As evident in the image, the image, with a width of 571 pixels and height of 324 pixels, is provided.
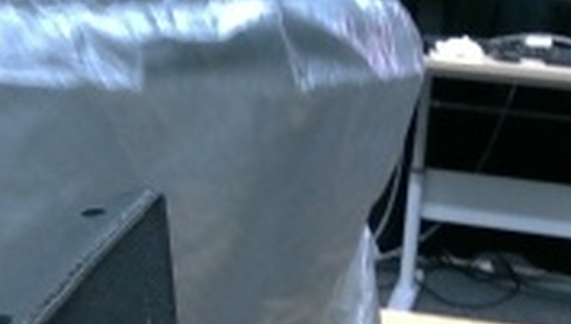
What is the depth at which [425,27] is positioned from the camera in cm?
193.3

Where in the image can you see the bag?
[8,158]

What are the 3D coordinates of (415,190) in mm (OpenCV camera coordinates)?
(362, 80, 1905)

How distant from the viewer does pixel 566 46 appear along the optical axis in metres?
1.76

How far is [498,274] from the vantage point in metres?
2.14

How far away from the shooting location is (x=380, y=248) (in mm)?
2188

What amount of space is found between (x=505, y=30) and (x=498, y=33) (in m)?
0.02

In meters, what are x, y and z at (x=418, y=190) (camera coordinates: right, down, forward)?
(0.371, 0.080, 1.903)

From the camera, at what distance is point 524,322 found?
1839mm

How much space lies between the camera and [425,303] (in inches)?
76.93

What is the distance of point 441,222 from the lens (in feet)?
7.06

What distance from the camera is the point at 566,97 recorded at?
1878 millimetres
